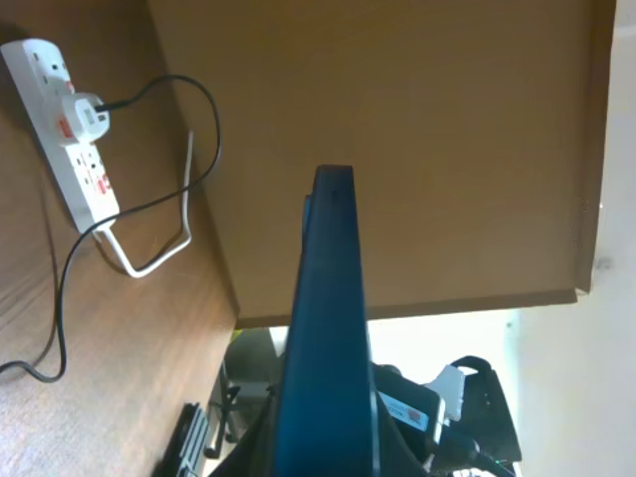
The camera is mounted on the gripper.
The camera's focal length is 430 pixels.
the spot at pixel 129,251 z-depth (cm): 60.4
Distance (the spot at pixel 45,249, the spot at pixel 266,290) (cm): 60.7
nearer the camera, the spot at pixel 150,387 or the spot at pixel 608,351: spot at pixel 150,387
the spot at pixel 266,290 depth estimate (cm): 102.5
